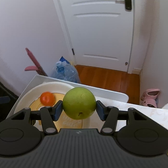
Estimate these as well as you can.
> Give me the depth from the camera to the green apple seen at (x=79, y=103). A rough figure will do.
12 cm
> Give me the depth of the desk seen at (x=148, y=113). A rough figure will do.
19 cm
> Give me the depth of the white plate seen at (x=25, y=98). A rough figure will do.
23 cm
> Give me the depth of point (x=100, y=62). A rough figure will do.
128 cm
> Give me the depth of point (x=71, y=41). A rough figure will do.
115 cm
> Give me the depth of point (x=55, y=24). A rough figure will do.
90 cm
